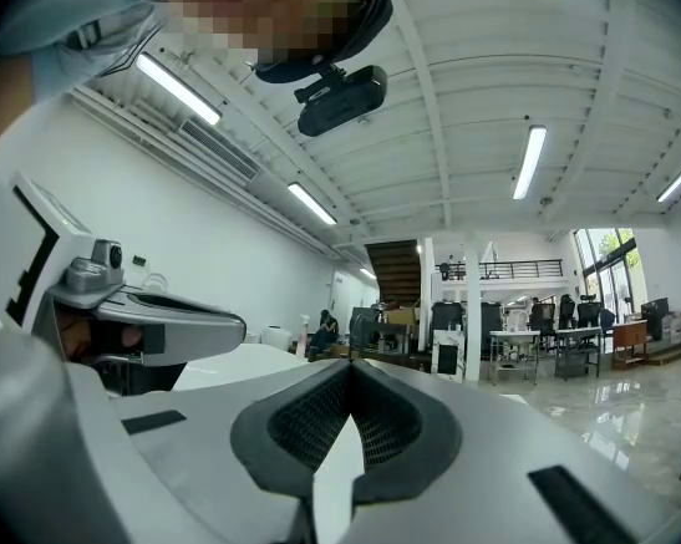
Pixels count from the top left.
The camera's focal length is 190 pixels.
the surface at [295, 198] / the surface at [372, 196] distance:
1.44 m
point-to-point distance the surface at [238, 233]–the surface at [462, 332]:
4.04 m
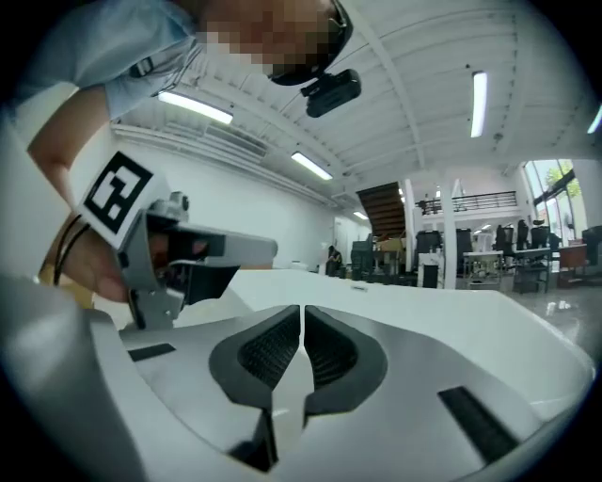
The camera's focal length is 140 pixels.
the surface at [255, 184] / the surface at [208, 203] distance:
1.26 m
point-to-point distance the surface at [338, 128]–the surface at [339, 152]:
0.70 m
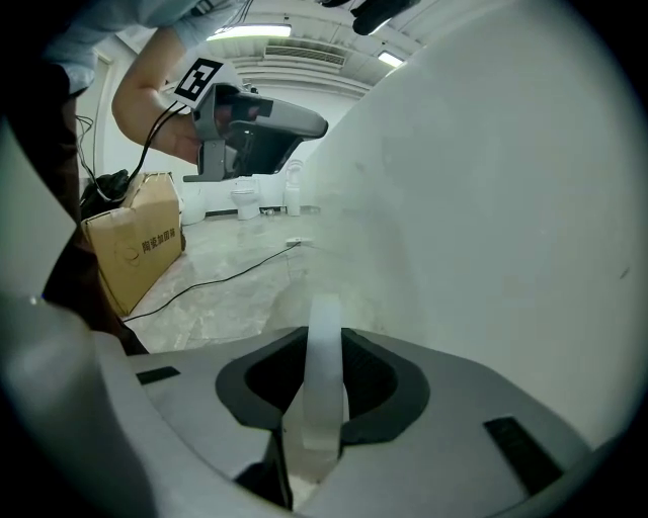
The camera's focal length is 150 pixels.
the surface at [264, 178] / the surface at [191, 296] distance:
2.49 m
point-to-point distance the surface at [220, 309]–the surface at [219, 338]:
0.15 m
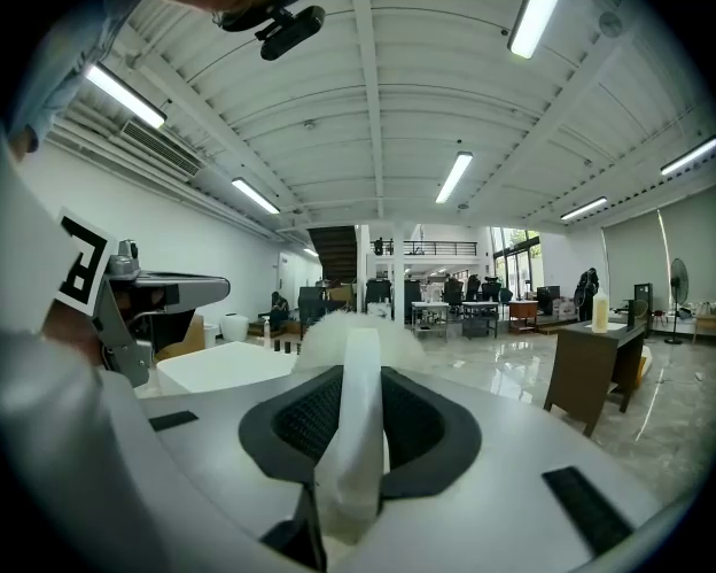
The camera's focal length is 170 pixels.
the surface at [269, 309] / the surface at [513, 356] distance:
5.78 m
point-to-point distance the surface at [334, 213]–the surface at [407, 128]:
2.58 m
